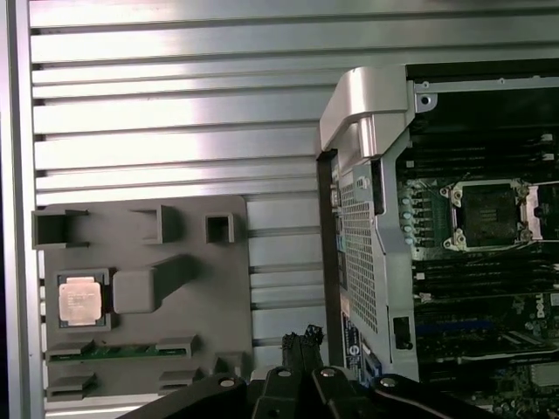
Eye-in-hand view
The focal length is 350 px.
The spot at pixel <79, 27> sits 385 mm from the camera.
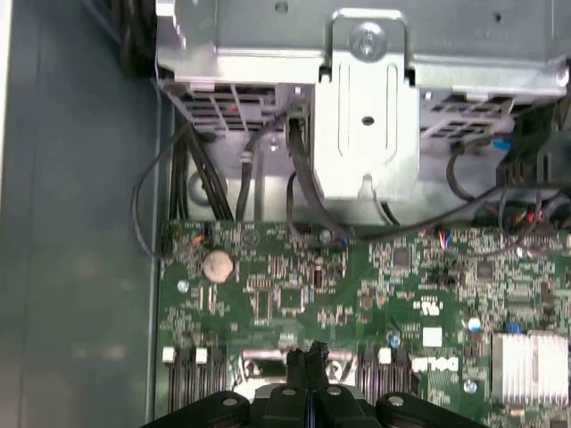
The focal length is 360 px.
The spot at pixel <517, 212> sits 248 mm from the camera.
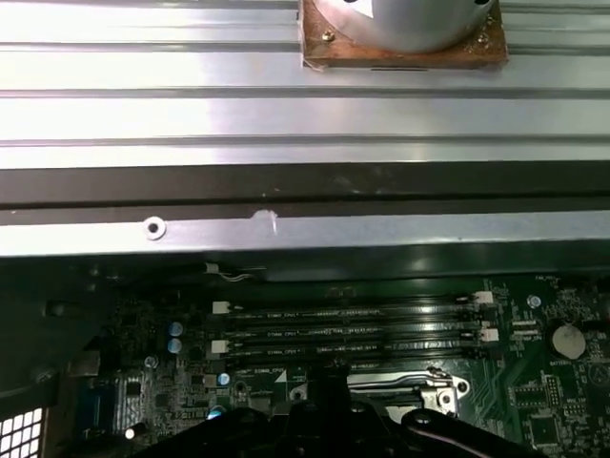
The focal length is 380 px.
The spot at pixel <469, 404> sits 216 mm from the camera.
